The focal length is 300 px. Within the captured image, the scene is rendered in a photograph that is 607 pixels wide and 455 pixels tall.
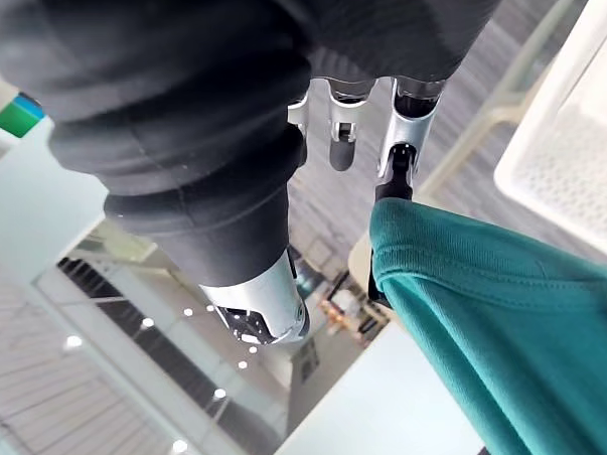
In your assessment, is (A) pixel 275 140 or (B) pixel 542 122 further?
(B) pixel 542 122

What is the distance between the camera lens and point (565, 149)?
0.388 metres

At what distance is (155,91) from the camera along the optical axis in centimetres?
4.5

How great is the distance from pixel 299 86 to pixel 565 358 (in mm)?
84

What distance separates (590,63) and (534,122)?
7.1 cm

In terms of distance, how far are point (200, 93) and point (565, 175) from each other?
18.94 inches

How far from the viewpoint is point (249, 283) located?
92mm

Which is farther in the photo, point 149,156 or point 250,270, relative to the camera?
point 250,270

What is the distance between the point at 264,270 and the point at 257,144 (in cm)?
4.1

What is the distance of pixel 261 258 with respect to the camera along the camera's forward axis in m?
0.087

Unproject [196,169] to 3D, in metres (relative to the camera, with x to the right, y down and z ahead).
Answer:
(-0.021, -0.012, 0.060)

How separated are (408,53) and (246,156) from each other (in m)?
0.037

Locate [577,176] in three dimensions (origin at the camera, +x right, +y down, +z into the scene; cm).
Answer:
(33.4, -6.2, 38.1)

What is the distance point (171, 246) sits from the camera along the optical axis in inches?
2.97

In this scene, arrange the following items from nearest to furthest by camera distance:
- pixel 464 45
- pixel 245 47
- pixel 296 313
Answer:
pixel 245 47
pixel 464 45
pixel 296 313

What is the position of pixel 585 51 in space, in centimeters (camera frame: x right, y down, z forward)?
(27.2, -17.0, 30.0)

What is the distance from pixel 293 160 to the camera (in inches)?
2.81

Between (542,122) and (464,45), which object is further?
(542,122)

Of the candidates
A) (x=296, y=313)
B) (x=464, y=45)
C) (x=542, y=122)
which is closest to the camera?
(x=464, y=45)

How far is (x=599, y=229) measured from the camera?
14.34 inches

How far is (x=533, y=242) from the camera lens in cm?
8.6

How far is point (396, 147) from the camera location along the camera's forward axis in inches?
5.75
